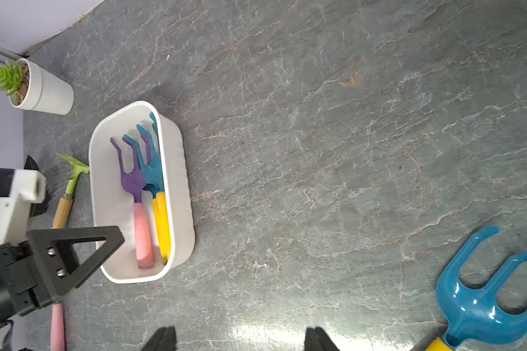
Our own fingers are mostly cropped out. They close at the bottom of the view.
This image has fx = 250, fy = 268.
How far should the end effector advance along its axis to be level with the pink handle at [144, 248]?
~26.7 cm

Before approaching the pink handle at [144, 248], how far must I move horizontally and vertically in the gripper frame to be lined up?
Left: 15.1 cm / down: 15.6 cm

